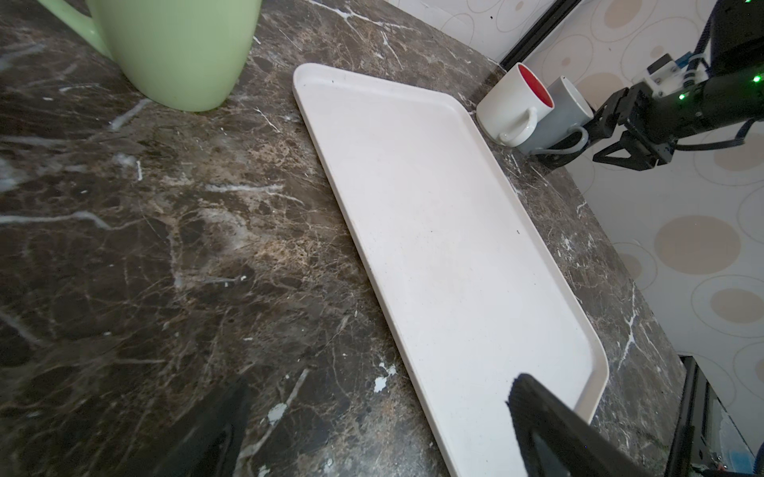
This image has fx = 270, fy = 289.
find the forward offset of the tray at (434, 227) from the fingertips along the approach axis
17.7cm.
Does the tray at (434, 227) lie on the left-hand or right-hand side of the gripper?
Right.
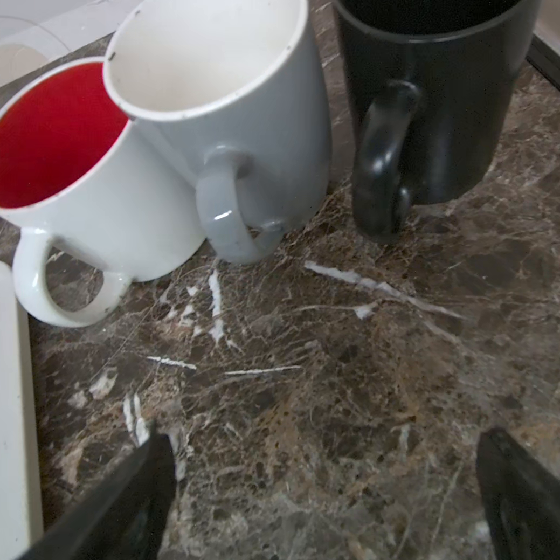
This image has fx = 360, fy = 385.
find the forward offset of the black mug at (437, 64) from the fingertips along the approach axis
7.7cm.
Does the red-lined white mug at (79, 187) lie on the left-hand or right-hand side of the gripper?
Left.
